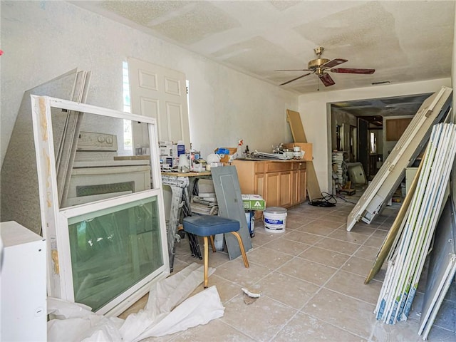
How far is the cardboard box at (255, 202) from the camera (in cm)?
322.5
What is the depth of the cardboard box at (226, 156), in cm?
356.7
